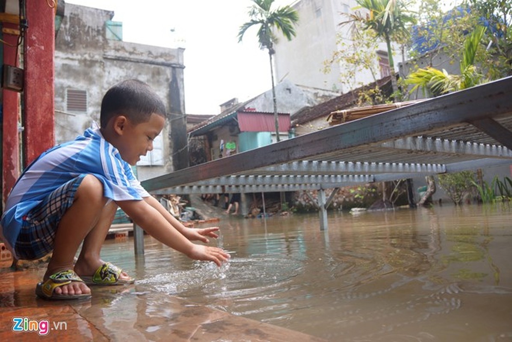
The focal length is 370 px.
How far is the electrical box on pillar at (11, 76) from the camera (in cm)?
295.3
